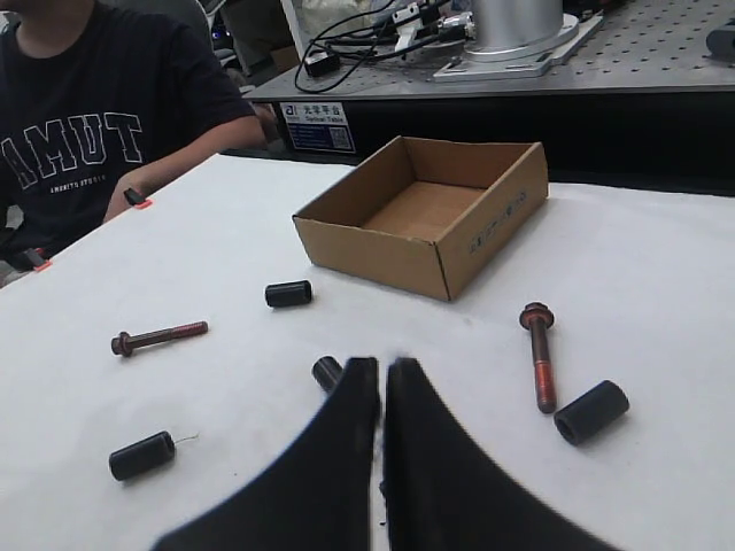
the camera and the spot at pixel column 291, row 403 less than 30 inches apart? yes
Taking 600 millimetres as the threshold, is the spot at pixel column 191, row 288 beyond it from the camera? no
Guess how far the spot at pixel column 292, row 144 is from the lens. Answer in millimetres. 750 millimetres or so.
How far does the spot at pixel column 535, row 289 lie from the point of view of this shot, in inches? Close to 14.8 inches.
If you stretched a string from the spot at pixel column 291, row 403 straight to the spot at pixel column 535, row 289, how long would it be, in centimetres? Approximately 17.6 centimetres.
